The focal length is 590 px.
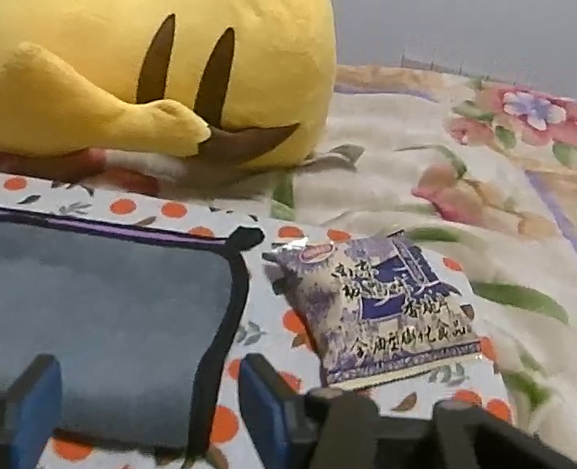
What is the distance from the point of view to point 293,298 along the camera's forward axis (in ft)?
1.32

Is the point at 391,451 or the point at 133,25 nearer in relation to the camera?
the point at 391,451

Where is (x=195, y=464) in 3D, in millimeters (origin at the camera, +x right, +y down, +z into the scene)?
(-42, 113, 274)

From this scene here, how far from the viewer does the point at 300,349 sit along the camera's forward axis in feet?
1.18

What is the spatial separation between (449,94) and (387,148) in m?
0.22

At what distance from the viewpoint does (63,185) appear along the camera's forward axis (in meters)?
0.47

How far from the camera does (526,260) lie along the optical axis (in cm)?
52.0

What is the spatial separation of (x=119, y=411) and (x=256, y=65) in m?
0.33

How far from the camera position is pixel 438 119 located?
76.7 cm

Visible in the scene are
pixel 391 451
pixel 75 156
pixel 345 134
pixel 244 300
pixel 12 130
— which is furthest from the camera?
pixel 345 134

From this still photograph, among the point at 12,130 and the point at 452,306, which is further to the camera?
the point at 12,130

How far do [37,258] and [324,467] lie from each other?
34.1cm

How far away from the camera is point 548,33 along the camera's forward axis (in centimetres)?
149.1

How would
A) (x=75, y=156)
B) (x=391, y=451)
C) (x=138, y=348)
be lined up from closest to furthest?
1. (x=391, y=451)
2. (x=138, y=348)
3. (x=75, y=156)

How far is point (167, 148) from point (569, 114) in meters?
0.64

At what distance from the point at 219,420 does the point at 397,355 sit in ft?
0.39

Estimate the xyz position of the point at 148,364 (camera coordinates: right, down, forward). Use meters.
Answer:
(-0.070, 0.067, 0.293)

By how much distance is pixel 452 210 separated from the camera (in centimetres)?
58.0

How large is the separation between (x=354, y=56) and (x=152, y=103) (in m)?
1.18

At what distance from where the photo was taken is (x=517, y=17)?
147.6cm

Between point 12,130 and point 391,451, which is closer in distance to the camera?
point 391,451

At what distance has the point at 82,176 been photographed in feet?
1.71

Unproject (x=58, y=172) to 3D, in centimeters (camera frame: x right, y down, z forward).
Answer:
(-21.1, -5.8, 51.6)
